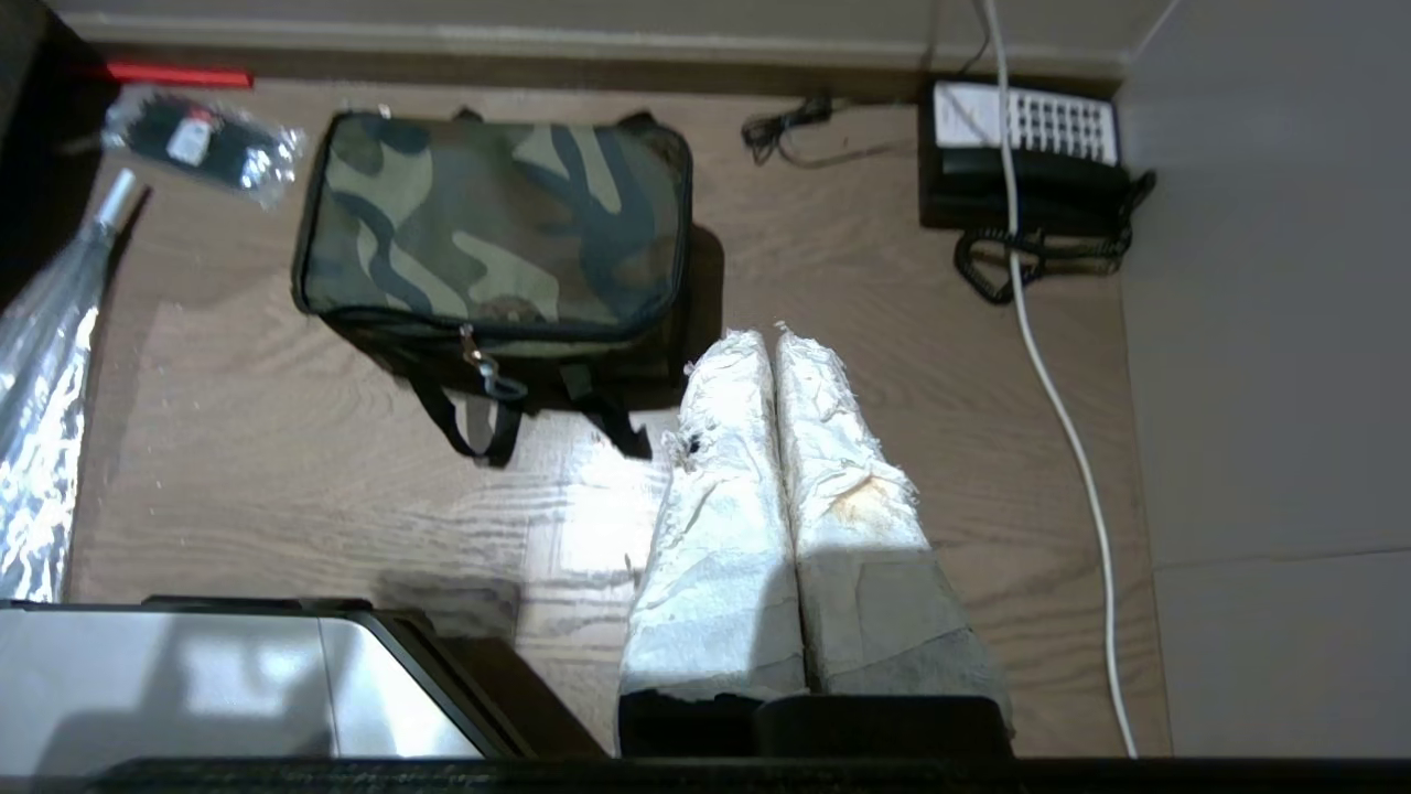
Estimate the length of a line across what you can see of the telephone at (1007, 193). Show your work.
Physical span ≈ 22.1 cm
Endpoints: (921, 191), (1144, 197)
Span in the image = √((1144 - 921)² + (197 - 191)²) = 223 px
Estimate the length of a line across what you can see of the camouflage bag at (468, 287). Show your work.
Physical span ≈ 31.0 cm
Endpoints: (293, 286), (683, 290)
Span in the image = √((683 - 293)² + (290 - 286)²) = 390 px
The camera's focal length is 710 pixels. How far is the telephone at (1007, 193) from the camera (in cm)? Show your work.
Depth = focal length × physical span / span in the image = 710 × 22.1 / 223 = 70.4 cm
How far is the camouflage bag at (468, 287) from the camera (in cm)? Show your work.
Depth = focal length × physical span / span in the image = 710 × 31.0 / 390 = 56.4 cm
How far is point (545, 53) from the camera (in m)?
0.762
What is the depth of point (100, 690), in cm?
41.0
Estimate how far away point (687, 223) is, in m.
0.583
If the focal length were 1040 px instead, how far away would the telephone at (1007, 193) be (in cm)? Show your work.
Depth = focal length × physical span / span in the image = 1040 × 22.1 / 223 = 103.1 cm
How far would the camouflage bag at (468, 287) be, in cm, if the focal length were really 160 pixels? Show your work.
Depth = focal length × physical span / span in the image = 160 × 31.0 / 390 = 12.7 cm
